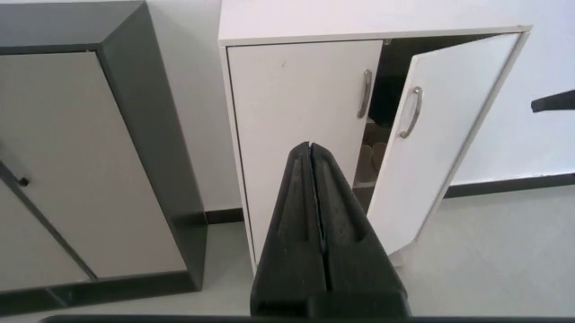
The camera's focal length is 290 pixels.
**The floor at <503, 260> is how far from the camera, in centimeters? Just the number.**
108.1

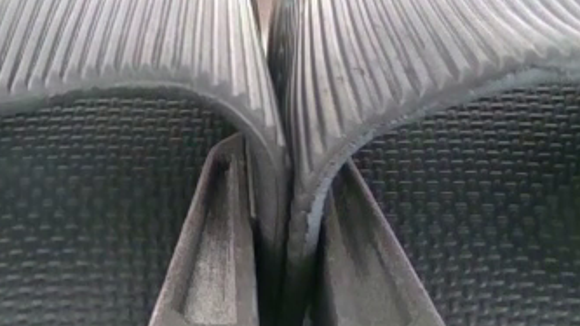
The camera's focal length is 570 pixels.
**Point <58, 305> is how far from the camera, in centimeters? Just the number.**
11.1

